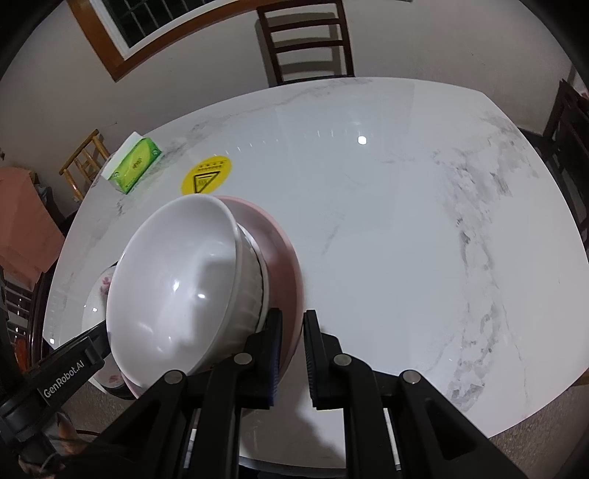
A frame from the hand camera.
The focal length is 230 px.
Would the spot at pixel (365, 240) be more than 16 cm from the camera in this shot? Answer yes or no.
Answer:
yes
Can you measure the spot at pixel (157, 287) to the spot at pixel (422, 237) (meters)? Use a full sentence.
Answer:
The distance of the spot at pixel (157, 287) from the spot at pixel (422, 237) is about 0.259 m.
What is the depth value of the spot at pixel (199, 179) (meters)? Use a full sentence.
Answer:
In this image, the depth of the spot at pixel (199, 179) is roughly 0.348 m.
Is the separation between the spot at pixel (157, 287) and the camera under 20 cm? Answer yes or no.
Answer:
yes
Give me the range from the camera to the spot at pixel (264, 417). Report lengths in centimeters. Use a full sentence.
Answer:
The depth of the spot at pixel (264, 417) is 17.7 cm.
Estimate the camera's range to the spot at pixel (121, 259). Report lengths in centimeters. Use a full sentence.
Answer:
The estimated depth of the spot at pixel (121, 259) from the camera is 13.0 cm.
